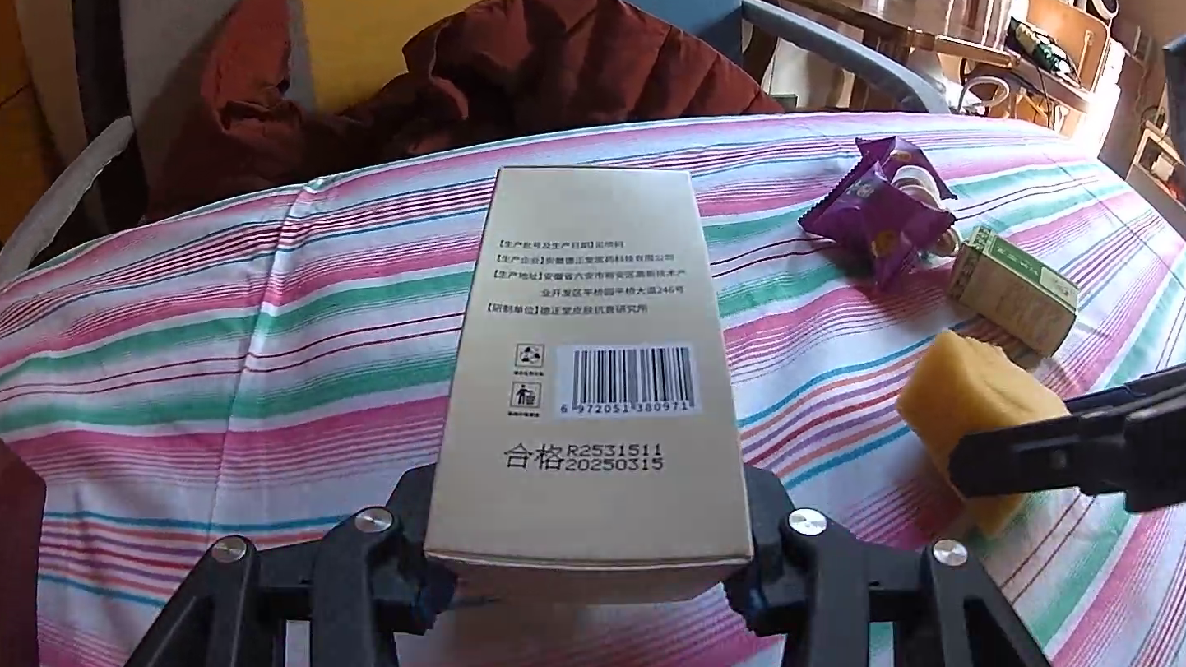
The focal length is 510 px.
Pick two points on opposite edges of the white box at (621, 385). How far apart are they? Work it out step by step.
Physical span ≈ 5.0 cm
Edge pixels: (452, 385), (730, 385)
Span in the image = 730 - 452 = 278 px
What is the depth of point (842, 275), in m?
0.216
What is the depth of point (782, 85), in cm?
132.5
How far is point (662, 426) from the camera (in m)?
0.082
